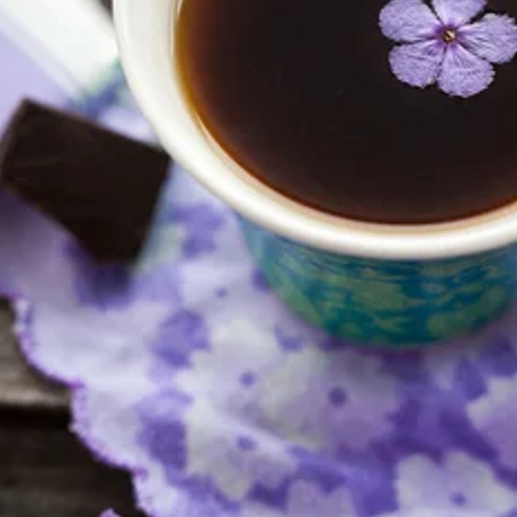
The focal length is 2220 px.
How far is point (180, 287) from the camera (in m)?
0.39
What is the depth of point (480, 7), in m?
0.36
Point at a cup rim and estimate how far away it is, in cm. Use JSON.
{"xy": [411, 236], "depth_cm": 33.5}
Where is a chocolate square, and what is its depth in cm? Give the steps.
Location: (83, 178)
Edges: (7, 129), (149, 220)
Span in pixels = √((149 − 7)² + (220 − 129)²) = 169 px
Actual span ≈ 2.9 cm
Depth = focal length × actual span / span in pixels = 2220 × 2.9 / 169 = 38.1 cm
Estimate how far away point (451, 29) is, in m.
0.36
